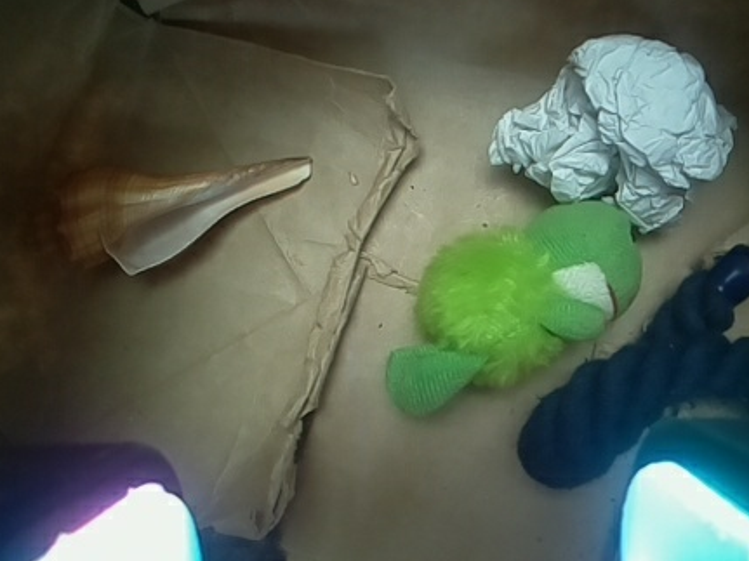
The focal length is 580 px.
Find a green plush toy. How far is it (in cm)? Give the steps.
Pixel: (506, 294)
Edges: (483, 233), (532, 371)
Span in pixels = sqrt((532 - 483)^2 + (371 - 233)^2) = 146 px
True span: about 4.1 cm
Distance from the camera = focal length * true span / span in pixels = 580 * 4.1 / 146 = 16.3 cm
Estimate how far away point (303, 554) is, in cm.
19.4
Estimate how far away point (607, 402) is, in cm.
15.5
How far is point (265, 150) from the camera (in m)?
0.21
